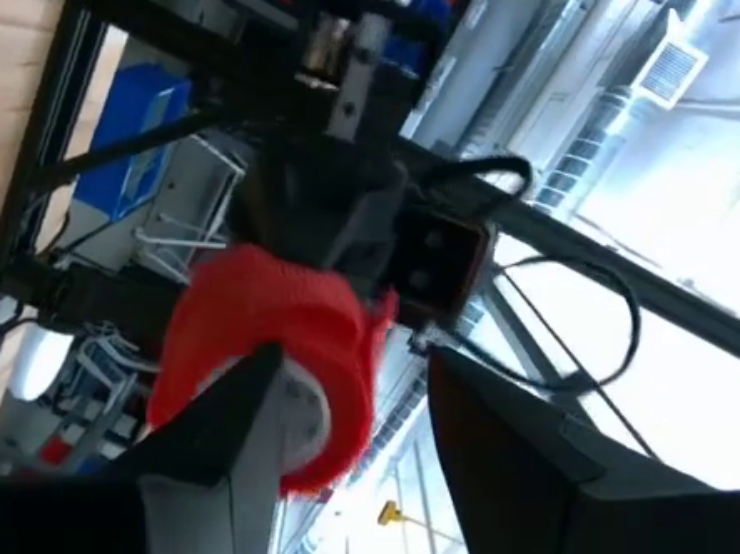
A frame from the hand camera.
Say the depth of the spot at (663, 57). (Unit: meters) Leave out the unit.
3.62
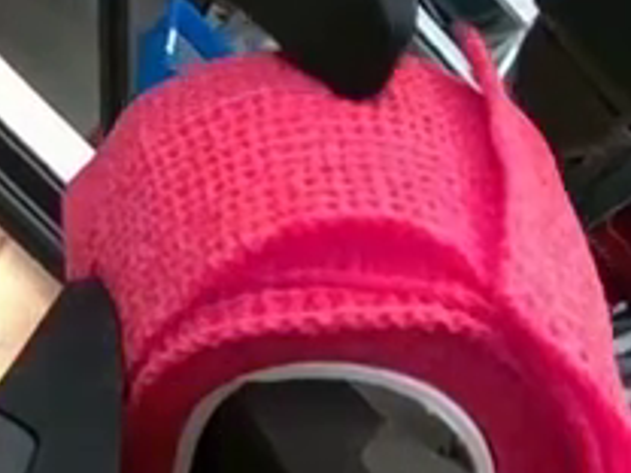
Say the depth of the spot at (171, 22). (Unit: meters) Leave out the unit.
2.17
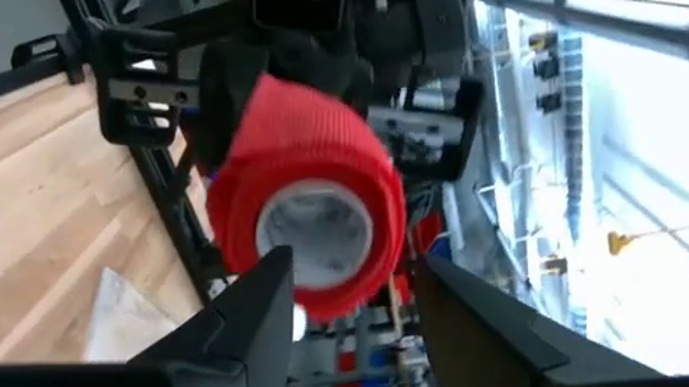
Say the depth of the spot at (134, 6). (Unit: meters) Leave out the unit.
2.25
